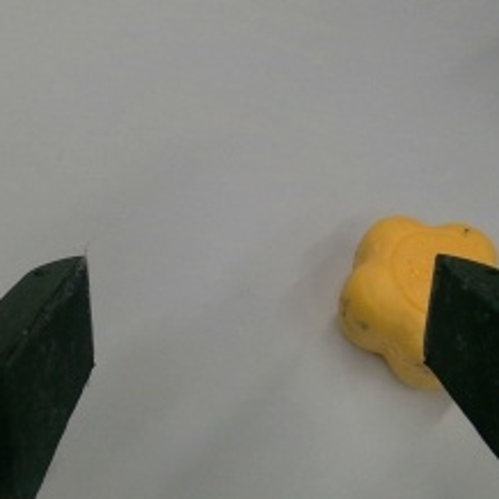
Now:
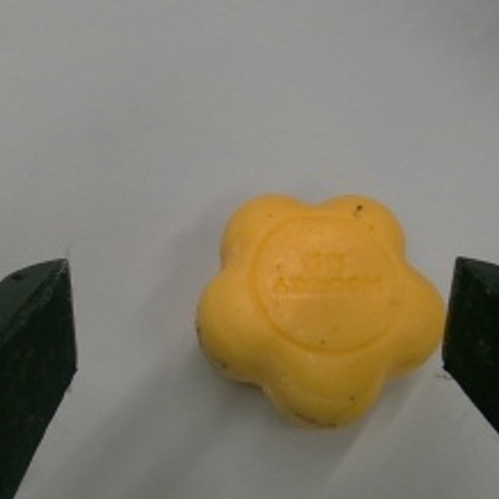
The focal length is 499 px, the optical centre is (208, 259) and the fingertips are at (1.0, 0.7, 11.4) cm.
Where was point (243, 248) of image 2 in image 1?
[383, 247]
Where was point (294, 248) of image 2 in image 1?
[420, 251]
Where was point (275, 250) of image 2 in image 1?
[407, 251]
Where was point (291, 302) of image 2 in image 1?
[420, 285]
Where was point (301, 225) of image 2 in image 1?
[425, 237]
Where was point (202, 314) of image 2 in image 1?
[351, 289]
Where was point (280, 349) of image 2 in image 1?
[412, 314]
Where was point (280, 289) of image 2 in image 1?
[411, 276]
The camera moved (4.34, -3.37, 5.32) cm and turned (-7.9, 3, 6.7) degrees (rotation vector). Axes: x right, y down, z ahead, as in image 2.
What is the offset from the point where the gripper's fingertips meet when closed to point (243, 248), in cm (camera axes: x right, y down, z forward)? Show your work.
Same point in image 1: (383, 247)
Lens distortion: small
Without the rotation = (383, 247) rotated by (7.9, -3, -6.7) degrees = (350, 159)
Parallax in x = 350 − 243 = 107 px
Pixels from centre = 350 − 208 = 142 px
Depth = (focal length × move right − pixels from centre × move ahead) ÷ parallax = (499 × 4.34 − 142 × 5.32) ÷ 107 = (2165.66 − 755.44) ÷ 107 = 1410.22 ÷ 107 = 13.2 cm
Right of the camera = (x − centre x) × depth ÷ focal length = (243 − 208) × 13.2 ÷ 499 = 0.9 cm
Down from the camera = (y − centre y) × depth ÷ focal length = (248 − 259) × 13.2 ÷ 499 = -0.3 cm
Offset = (right, down, depth) − fingertips = (0.9, -0.3, 13.2) − (1.0, 0.7, 11.4) = (-0.1, -1.0, 1.8) cm
Between the fingers? no
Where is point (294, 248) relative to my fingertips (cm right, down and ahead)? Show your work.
Same point in image 1: (420, 251)
Lens distortion: small
Without the rotation = (420, 251) rotated by (7.9, -3, -6.7) degrees = (386, 159)
Parallax in x = 386 − 294 = 92 px
Pixels from centre = 386 − 208 = 178 px
Depth = (focal length × move right − pixels from centre × move ahead) ÷ parallax = (499 × 4.34 − 178 × 5.32) ÷ 92 = (2165.66 − 946.96) ÷ 92 = 1218.7 ÷ 92 = 13.2 cm
Right of the camera = (x − centre x) × depth ÷ focal length = (294 − 208) × 13.2 ÷ 499 = 2.3 cm
Down from the camera = (y − centre y) × depth ÷ focal length = (248 − 259) × 13.2 ÷ 499 = -0.3 cm
Offset = (right, down, depth) − fingertips = (2.3, -0.3, 13.2) − (1.0, 0.7, 11.4) = (1.3, -1.0, 1.8) cm
Between the fingers? no
